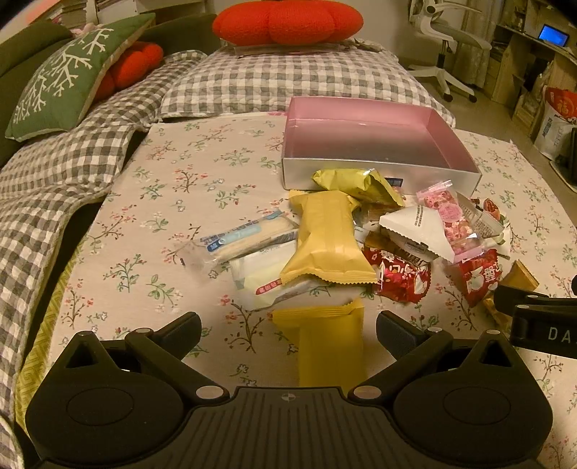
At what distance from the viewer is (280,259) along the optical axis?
0.811 feet

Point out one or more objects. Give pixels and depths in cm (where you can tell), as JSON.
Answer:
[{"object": "white triangular packet", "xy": [418, 227], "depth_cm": 20.9}, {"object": "red foil packet", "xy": [400, 274], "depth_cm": 21.4}, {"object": "clear-wrapped biscuit stick", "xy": [241, 237]}, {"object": "large yellow pouch", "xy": [330, 241], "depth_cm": 20.7}, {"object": "pink-lined box", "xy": [375, 144], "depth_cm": 38.1}, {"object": "floral-clothed counter", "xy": [173, 188], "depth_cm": 33.5}]

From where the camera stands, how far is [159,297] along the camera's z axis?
0.240 meters

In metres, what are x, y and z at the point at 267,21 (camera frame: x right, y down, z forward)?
(-0.046, -0.484, 0.419)

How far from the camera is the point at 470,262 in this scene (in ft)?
0.695

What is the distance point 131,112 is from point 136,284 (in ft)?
1.208

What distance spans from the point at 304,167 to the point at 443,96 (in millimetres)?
1740

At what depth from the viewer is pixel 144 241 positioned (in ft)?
0.926

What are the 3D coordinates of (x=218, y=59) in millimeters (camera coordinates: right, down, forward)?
(-173, -462, 519)

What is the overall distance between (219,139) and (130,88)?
0.363 metres

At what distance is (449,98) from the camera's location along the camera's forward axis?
4.308 feet

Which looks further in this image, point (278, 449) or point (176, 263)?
point (176, 263)

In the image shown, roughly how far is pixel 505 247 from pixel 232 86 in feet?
1.674

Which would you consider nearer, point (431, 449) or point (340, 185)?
point (431, 449)

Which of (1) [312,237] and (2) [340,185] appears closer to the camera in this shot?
(1) [312,237]

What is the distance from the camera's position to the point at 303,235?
22.0cm

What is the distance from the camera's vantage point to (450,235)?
0.236m

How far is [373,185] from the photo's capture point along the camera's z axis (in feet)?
0.753
